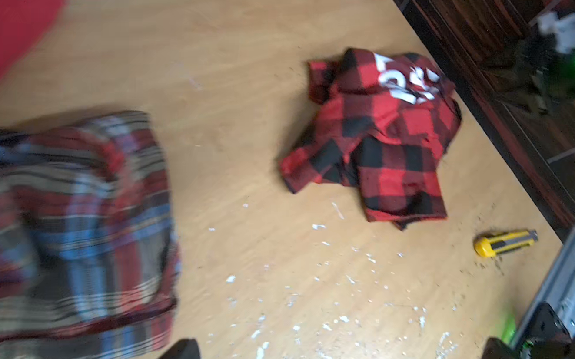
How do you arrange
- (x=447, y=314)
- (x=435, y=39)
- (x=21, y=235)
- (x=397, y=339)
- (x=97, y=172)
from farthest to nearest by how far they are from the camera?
(x=435, y=39), (x=447, y=314), (x=397, y=339), (x=97, y=172), (x=21, y=235)

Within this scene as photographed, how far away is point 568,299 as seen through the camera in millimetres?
444

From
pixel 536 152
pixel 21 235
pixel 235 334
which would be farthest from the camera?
pixel 536 152

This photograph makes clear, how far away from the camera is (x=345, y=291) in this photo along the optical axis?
1.176 feet

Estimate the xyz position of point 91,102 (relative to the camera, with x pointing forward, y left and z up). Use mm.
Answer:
(362, 212, 79)

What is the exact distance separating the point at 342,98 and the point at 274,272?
0.702 feet

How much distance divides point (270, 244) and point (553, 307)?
494mm

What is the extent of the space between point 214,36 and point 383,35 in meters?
0.33

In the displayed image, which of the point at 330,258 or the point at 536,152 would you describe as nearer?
the point at 330,258

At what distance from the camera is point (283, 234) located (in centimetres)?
36.4

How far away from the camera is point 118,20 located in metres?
0.41

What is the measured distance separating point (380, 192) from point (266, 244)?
0.543 feet

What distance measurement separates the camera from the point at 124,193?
272 millimetres

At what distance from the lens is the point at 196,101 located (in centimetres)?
39.8

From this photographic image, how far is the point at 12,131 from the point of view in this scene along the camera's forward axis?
0.33 metres

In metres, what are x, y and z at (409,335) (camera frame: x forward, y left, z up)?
(0.358, -0.160, -0.191)

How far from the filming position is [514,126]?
1.748 ft

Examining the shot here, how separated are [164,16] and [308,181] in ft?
0.96

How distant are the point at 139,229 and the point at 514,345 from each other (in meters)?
0.52

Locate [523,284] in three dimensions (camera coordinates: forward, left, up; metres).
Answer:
(0.435, -0.397, -0.167)

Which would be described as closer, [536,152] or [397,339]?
[397,339]

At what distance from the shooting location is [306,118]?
17.23 inches

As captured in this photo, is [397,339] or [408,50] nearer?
[397,339]
